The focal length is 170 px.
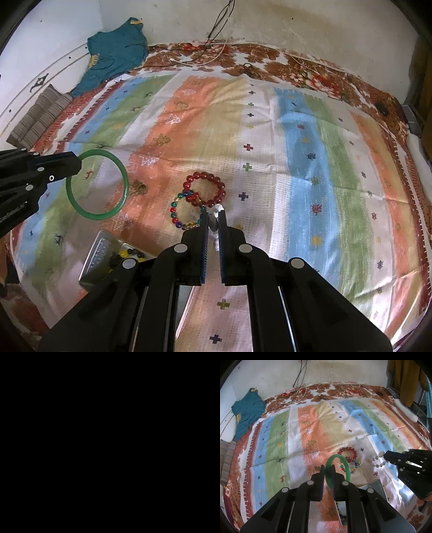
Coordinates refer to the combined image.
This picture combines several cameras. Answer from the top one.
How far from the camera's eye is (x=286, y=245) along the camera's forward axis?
0.23 meters

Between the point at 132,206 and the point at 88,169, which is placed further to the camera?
the point at 88,169

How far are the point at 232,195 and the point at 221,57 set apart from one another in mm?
685

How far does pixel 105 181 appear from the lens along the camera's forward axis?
11.10 inches

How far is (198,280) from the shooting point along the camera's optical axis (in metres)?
0.07

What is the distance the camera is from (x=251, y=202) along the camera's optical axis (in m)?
0.27

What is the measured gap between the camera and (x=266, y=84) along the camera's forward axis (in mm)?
515

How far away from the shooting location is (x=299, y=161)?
1.036 ft

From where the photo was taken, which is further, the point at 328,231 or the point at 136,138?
the point at 136,138

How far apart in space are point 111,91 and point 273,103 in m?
0.62

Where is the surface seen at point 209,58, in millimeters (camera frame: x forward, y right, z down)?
(621, -27, -544)

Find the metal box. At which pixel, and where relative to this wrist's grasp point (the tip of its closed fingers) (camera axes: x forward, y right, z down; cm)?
(101, 257), offset (4.3, -16.2, 7.6)

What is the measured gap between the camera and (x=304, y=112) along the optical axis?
1.390 ft

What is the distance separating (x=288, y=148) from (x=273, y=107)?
0.527 ft

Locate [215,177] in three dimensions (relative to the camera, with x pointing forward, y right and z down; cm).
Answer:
(29.1, -0.1, 0.0)

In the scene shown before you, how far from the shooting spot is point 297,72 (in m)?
0.57

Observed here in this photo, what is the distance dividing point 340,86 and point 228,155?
0.71 metres

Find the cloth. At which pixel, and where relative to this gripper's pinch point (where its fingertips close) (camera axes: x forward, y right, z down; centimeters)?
(270, 135), offset (22.5, 12.2, -13.0)

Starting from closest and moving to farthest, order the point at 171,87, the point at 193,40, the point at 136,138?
the point at 136,138
the point at 171,87
the point at 193,40
